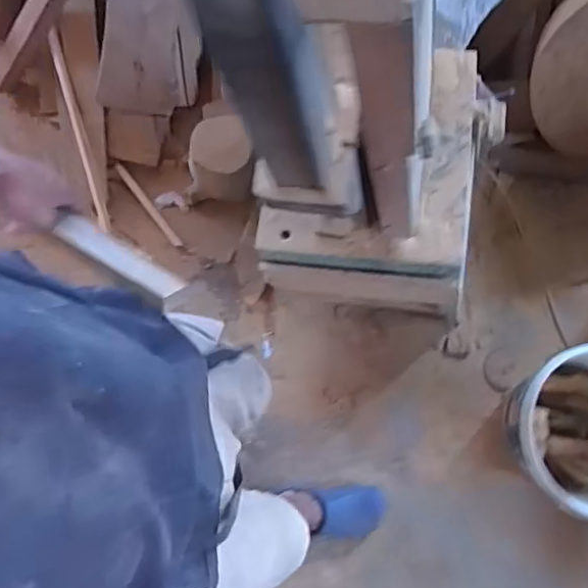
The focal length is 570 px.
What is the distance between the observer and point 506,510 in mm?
1235

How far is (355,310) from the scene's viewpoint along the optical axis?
1420 mm

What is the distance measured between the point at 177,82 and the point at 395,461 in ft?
3.63

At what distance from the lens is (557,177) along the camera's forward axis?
1.38 metres

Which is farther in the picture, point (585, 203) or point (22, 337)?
point (585, 203)

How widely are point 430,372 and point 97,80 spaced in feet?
3.78

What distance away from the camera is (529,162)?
1387mm

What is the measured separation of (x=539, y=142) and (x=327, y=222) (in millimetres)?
806

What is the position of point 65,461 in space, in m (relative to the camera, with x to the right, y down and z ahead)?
(-0.122, 0.091, 0.346)

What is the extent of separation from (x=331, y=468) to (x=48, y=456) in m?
1.11

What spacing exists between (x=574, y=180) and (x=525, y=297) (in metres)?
0.33

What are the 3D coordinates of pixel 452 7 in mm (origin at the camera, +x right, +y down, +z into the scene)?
(342, -618, 1147)

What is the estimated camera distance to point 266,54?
344mm

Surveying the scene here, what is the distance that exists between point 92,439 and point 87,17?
56.50 inches

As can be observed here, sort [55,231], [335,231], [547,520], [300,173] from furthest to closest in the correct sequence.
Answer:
[547,520]
[335,231]
[55,231]
[300,173]

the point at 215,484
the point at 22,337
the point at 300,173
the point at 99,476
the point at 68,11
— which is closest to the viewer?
the point at 22,337

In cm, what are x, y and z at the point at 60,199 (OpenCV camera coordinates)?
(-25.3, -10.7, 67.2)

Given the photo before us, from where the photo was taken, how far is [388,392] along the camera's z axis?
1.39 metres

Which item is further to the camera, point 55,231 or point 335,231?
point 335,231

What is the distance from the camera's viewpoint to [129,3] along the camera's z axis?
146.0cm

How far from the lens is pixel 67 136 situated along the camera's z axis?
164.3 cm

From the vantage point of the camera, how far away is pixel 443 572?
1263 mm
